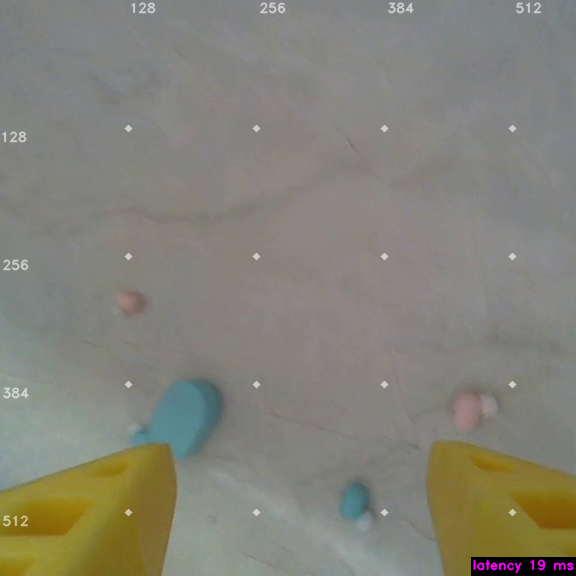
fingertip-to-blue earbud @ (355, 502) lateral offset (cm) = 4 right
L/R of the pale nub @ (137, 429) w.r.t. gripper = left
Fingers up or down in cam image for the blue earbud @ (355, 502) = down
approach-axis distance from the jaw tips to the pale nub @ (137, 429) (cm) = 21
